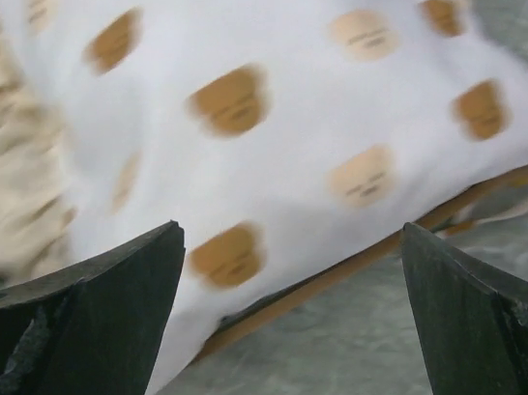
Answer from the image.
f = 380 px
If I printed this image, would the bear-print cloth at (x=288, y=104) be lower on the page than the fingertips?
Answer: no
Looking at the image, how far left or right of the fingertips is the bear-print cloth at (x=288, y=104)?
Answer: left 0.004 metres
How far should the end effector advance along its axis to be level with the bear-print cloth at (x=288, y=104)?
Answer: 0.081 metres
